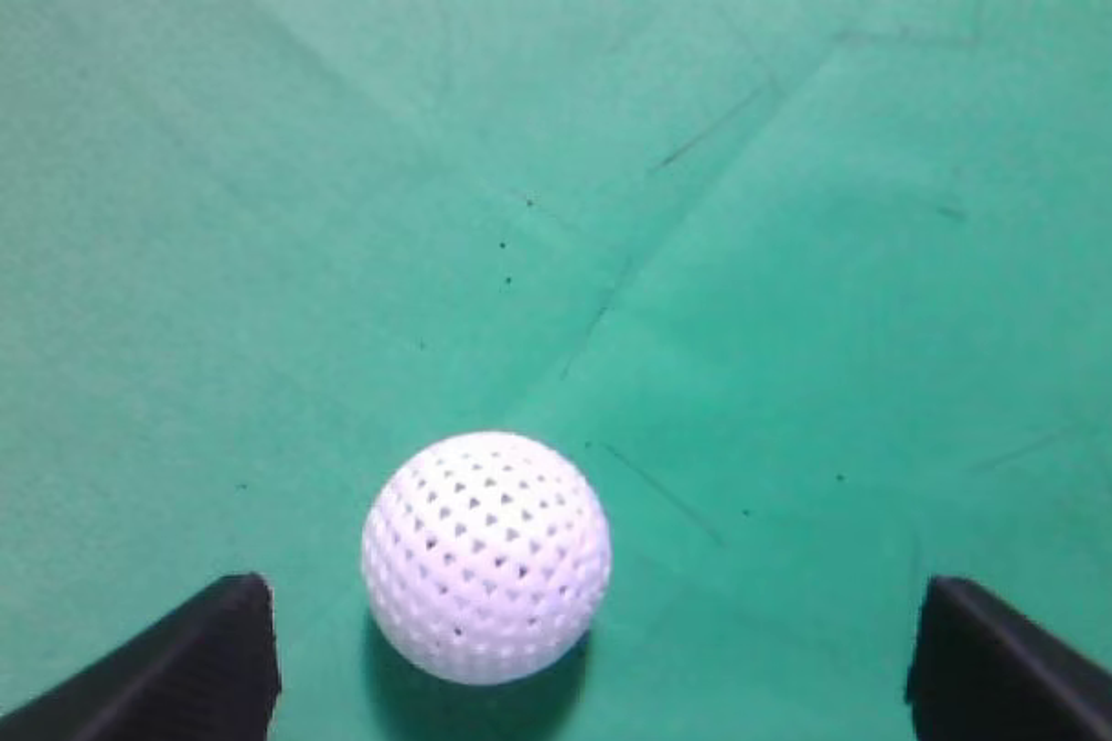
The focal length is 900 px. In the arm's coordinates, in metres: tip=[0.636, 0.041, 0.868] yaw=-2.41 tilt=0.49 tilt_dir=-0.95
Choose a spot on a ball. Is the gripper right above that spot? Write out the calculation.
Ball: pixel (485, 555)
Where the gripper would land: (596, 633)
Offset right in the picture: about -0.015 m
Offset up in the picture: about 0.011 m
Picture right, in the arm's axes = (cos(yaw), sin(yaw)) = (cos(-2.41), sin(-2.41)) = (-0.744, -0.668)
Picture up, in the arm's axes = (-sin(yaw), cos(yaw)) = (0.668, -0.744)
Move = offset right * picture right + offset up * picture up = -0.015 * (-0.744, -0.668) + 0.011 * (0.668, -0.744) = (0.019, 0.002) m
Target = tip + move = (0.636, 0.041) + (0.019, 0.002) = (0.655, 0.043) m
Distance to move = sqrt(0.019^2 + 0.002^2) = 0.019 m
Lined up (within 0.02 m)? 0.019 < 0.02, so yes
